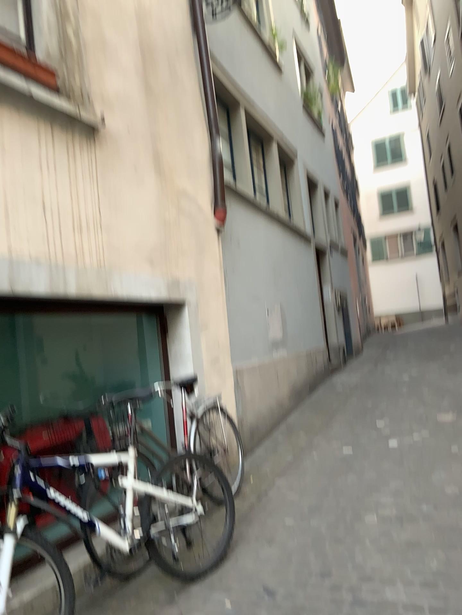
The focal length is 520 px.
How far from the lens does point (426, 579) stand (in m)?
2.46

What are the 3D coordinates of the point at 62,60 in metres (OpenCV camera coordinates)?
(-1.03, -1.49, 3.14)

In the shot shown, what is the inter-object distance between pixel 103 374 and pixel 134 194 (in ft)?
4.79

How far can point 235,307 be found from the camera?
16.3 ft

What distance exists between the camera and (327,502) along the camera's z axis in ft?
11.4

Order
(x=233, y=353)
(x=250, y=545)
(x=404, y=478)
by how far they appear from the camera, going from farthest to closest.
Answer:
(x=233, y=353)
(x=404, y=478)
(x=250, y=545)

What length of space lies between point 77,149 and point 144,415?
1.97 m

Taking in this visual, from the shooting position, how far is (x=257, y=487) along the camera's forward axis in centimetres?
389

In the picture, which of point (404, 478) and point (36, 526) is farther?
point (404, 478)

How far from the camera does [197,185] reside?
4.48 m

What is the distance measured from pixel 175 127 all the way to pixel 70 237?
1.72 meters

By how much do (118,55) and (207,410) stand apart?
2.64 m

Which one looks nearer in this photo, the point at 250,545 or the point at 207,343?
the point at 250,545

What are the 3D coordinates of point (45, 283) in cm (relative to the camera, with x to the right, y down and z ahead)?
(-99, -12, 275)

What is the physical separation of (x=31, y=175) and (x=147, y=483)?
1963 millimetres

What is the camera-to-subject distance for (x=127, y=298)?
3.37m

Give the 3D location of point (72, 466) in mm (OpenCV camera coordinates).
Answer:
(-799, 803, 2586)

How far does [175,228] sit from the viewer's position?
3977mm

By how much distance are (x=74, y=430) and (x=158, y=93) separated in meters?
2.63

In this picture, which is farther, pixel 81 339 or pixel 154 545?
pixel 81 339

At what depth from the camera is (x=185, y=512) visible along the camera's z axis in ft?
8.75

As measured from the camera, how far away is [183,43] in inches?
182

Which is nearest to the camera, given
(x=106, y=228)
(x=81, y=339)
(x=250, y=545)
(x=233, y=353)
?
(x=250, y=545)
